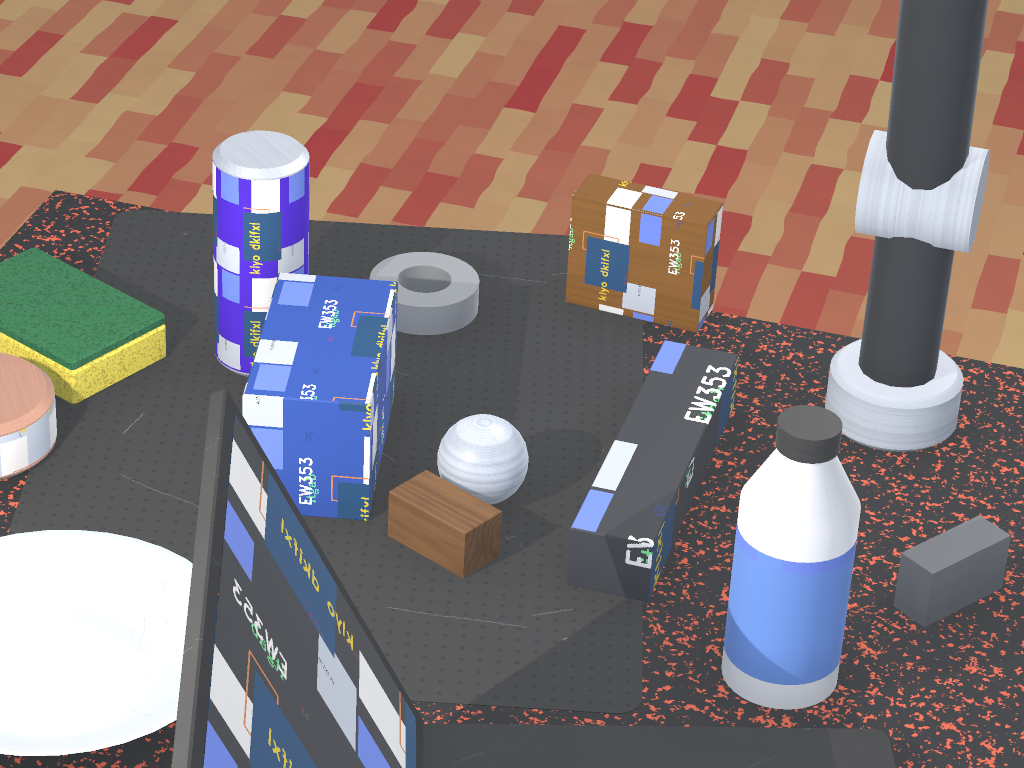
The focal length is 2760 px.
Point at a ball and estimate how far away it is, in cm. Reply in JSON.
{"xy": [483, 457], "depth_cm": 143.5}
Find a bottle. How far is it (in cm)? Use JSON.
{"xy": [792, 567], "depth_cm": 128.8}
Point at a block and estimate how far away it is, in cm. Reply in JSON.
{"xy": [951, 570], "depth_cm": 138.6}
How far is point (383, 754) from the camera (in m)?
1.212
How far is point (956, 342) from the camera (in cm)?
313.0
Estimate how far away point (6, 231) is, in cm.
324.6
